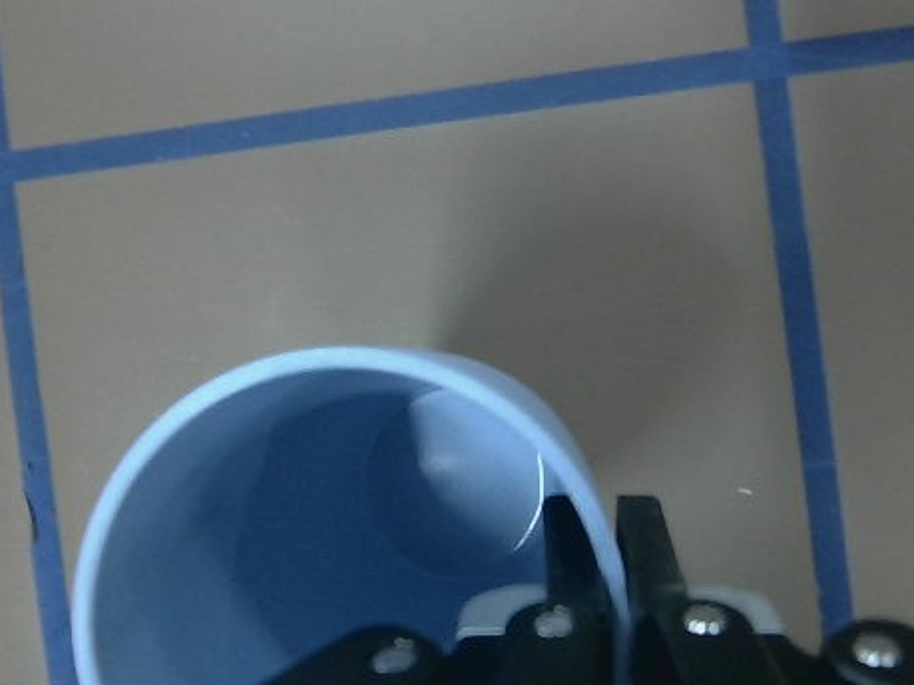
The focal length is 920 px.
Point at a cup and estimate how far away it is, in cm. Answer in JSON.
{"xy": [313, 542], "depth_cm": 20.9}
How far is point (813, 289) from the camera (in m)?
0.263
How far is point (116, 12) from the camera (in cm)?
28.6
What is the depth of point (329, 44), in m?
0.278
